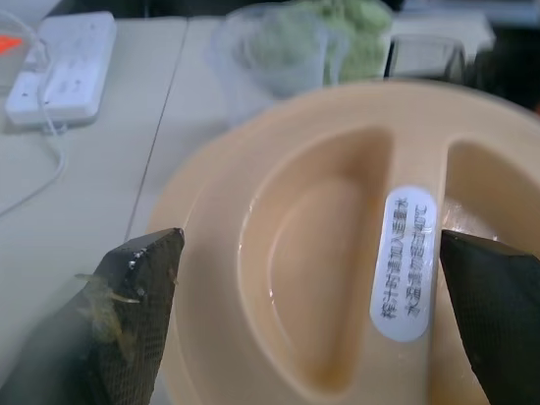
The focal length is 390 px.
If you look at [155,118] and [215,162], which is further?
[155,118]

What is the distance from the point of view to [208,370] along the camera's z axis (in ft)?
0.311

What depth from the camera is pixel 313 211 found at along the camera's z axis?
121 millimetres

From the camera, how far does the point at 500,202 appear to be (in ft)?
0.374

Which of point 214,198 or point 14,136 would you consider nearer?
point 214,198

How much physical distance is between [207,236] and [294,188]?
0.030 metres

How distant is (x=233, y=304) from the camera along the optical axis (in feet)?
0.327

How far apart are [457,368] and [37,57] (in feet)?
1.930

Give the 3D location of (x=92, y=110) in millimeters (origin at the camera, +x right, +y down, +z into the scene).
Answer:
(-206, -107, 451)

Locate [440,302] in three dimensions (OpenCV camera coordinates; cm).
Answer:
(4.2, 2.4, 9.3)

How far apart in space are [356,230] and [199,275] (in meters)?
0.047

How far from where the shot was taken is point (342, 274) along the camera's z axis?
10.6cm

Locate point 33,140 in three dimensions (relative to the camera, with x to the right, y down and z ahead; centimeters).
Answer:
(-27.8, -7.3, 45.4)

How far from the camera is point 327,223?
4.67 inches

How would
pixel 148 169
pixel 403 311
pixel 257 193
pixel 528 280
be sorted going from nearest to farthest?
pixel 528 280, pixel 403 311, pixel 257 193, pixel 148 169

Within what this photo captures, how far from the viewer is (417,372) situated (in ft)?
0.274

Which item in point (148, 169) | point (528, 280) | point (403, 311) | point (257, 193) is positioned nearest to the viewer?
point (528, 280)

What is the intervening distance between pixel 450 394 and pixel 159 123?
0.425 metres

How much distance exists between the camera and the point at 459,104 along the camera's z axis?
12.4 centimetres

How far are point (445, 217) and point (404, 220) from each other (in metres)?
0.023

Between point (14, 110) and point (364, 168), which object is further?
point (14, 110)

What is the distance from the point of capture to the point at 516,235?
0.115 meters

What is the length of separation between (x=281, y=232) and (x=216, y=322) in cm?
3.5
